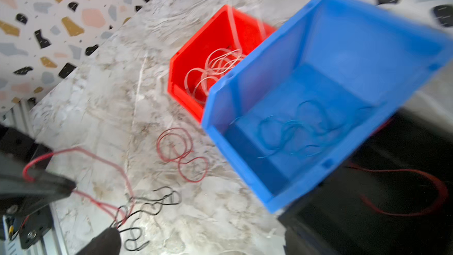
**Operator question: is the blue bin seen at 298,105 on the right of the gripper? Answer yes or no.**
yes

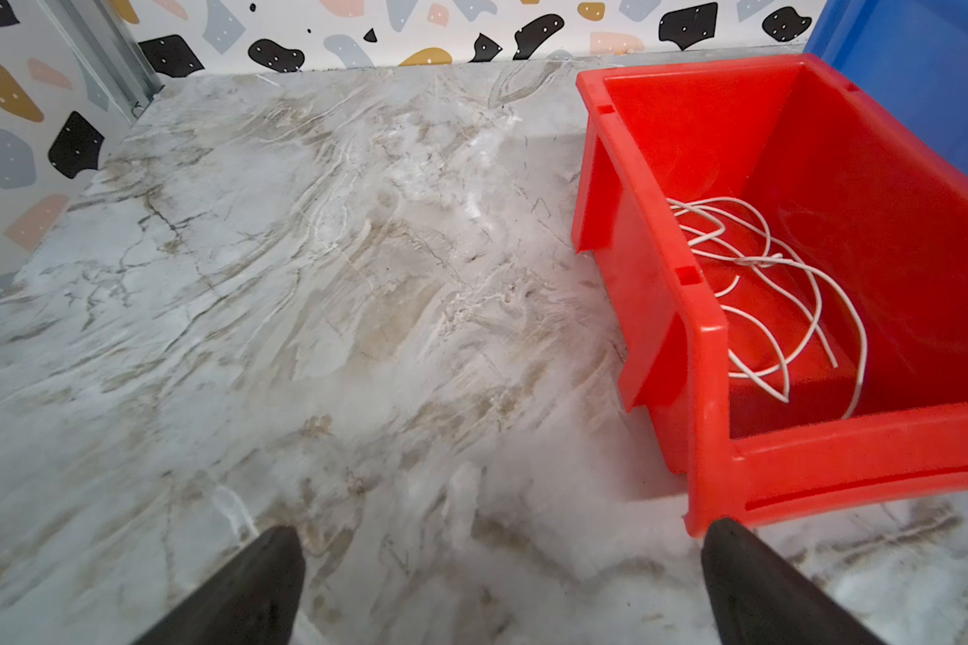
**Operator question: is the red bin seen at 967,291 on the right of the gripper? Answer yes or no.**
yes

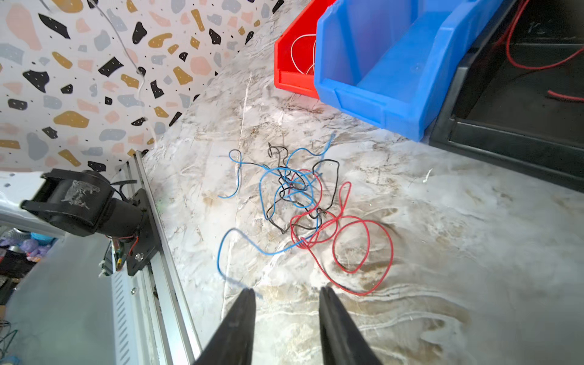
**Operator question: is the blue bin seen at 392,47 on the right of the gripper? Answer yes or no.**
yes

